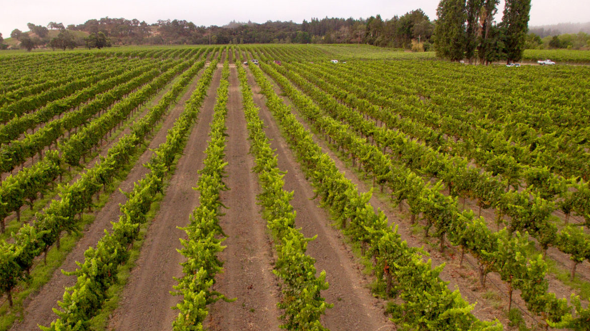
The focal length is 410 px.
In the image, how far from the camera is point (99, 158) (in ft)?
82.5

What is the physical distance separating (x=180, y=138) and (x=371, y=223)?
57.8 ft

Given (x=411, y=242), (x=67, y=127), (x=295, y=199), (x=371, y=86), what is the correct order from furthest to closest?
(x=371, y=86) → (x=67, y=127) → (x=295, y=199) → (x=411, y=242)

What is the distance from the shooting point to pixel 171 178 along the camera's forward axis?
25.4m

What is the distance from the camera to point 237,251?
56.0 feet

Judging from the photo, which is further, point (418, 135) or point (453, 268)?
point (418, 135)

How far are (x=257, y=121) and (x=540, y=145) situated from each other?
18.2 m

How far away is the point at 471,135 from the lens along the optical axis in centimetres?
3243

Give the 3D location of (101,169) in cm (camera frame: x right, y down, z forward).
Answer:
(-1023, 16, 2034)

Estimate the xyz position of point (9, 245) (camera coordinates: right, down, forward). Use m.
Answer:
(-9.30, 2.58, 11.91)

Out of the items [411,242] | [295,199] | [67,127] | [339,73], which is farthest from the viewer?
[339,73]

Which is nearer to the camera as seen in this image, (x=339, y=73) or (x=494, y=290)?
(x=494, y=290)

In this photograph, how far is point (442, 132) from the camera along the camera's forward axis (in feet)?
105

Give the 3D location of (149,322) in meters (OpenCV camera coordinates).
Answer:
(-4.72, 5.07, 12.21)

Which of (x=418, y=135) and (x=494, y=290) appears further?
(x=418, y=135)

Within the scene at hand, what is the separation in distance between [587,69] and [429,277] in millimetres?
77256

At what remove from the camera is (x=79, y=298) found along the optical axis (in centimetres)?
1016

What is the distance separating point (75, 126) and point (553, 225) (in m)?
33.9

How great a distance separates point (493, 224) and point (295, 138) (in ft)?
46.9

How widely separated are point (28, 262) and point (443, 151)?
27.2 metres

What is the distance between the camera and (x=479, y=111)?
41752 mm

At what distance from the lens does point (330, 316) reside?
1325cm

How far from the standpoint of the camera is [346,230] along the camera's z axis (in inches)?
694
